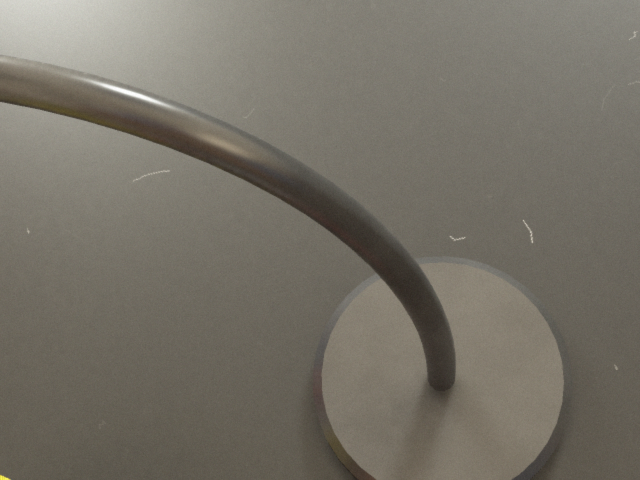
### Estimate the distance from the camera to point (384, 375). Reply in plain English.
The distance between the camera and point (384, 375) comes out to 25.6 inches.

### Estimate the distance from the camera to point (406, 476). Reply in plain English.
The distance between the camera and point (406, 476) comes out to 24.9 inches.

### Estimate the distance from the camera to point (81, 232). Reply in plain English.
The distance between the camera and point (81, 232) comes out to 27.8 inches.

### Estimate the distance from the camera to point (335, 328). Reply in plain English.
The distance between the camera and point (335, 328) comes out to 26.0 inches.

